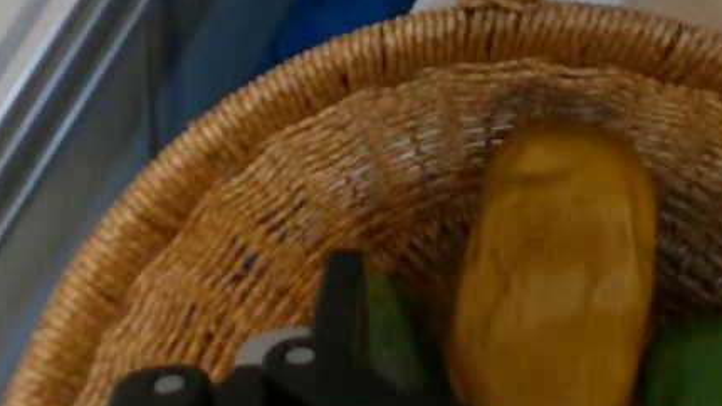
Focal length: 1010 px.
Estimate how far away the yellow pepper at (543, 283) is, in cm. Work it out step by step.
Real size ≈ 4.8 cm
Edge pixels: (462, 270), (650, 300)
Size in pixels = √((650 − 462)² + (300 − 270)²) = 190 px
Depth = focal length × real size / size in pixels = 1010 × 4.8 / 190 = 25.5 cm
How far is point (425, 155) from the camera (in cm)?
30.5
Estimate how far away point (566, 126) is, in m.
0.28
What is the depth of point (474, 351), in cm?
26.1
